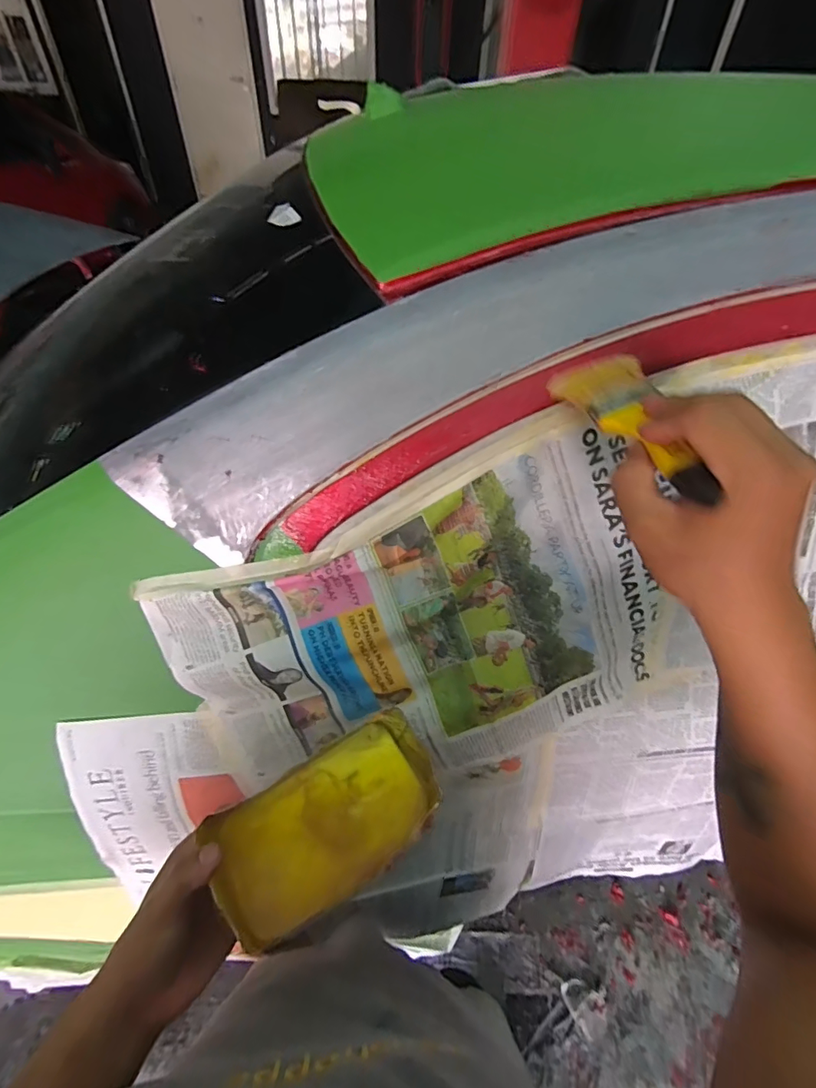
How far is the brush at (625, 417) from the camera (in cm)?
31.3
